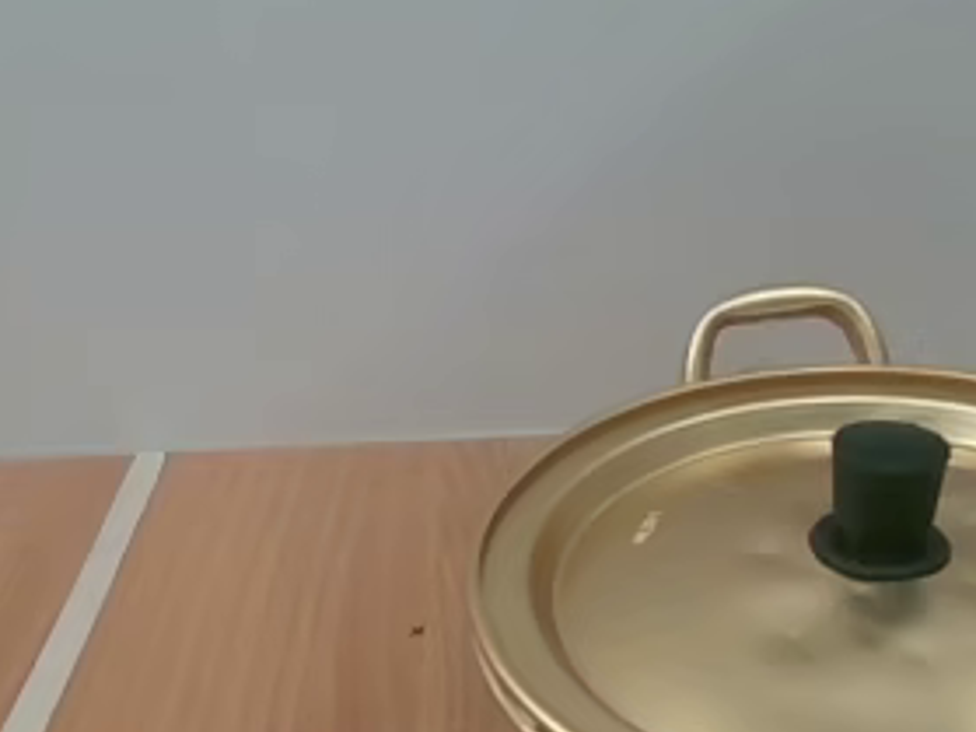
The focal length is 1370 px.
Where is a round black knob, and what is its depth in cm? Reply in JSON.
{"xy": [886, 464], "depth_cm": 25.9}
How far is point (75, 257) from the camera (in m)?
0.460
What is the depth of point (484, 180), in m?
0.443
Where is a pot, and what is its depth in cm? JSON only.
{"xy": [918, 674], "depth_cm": 24.4}
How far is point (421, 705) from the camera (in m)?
0.363
